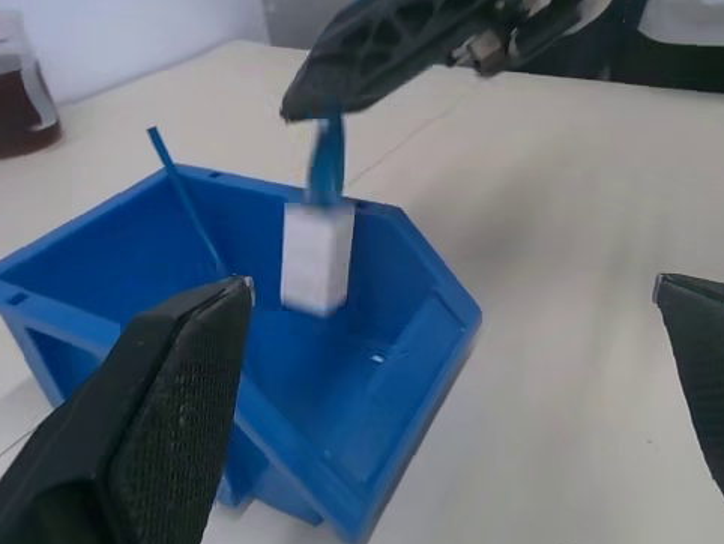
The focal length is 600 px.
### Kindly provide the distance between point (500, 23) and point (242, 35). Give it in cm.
78.6 centimeters

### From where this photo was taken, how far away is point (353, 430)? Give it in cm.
21.0 centimeters

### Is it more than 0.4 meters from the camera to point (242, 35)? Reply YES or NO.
YES

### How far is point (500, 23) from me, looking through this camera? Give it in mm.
181 millimeters

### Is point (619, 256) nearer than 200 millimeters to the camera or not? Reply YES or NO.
NO

